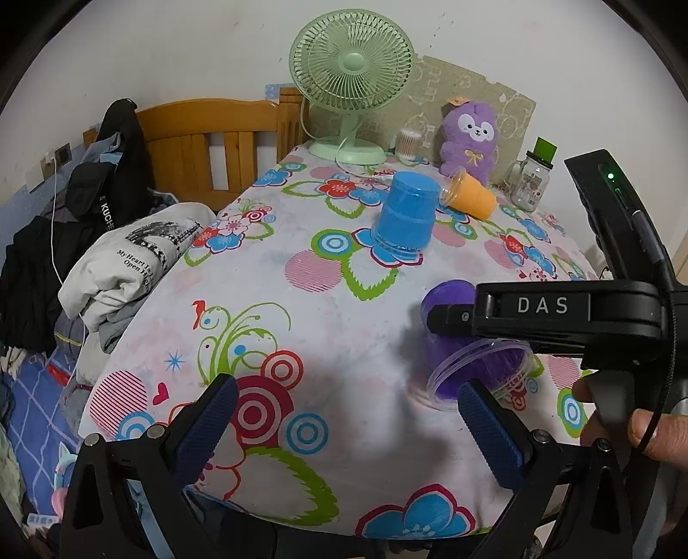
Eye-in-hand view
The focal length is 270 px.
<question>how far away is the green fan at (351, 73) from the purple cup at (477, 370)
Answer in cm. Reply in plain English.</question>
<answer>Going straight from the purple cup at (477, 370) to the green fan at (351, 73) covers 45.9 centimeters.</answer>
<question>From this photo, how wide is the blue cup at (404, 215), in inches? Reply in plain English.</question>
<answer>The true width of the blue cup at (404, 215) is 2.3 inches.</answer>
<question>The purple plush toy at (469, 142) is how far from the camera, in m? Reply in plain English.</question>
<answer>In this image, the depth of the purple plush toy at (469, 142) is roughly 0.467 meters.</answer>
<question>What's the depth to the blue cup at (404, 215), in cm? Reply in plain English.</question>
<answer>The blue cup at (404, 215) sits 26.4 centimeters from the camera.</answer>
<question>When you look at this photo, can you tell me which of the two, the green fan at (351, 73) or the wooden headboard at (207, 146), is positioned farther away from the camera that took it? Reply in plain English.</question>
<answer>When the green fan at (351, 73) and the wooden headboard at (207, 146) are compared by camera distance, the farther is the wooden headboard.</answer>
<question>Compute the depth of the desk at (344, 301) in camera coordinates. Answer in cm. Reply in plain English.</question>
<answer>The desk at (344, 301) has a depth from the camera of 23.4 centimeters.</answer>
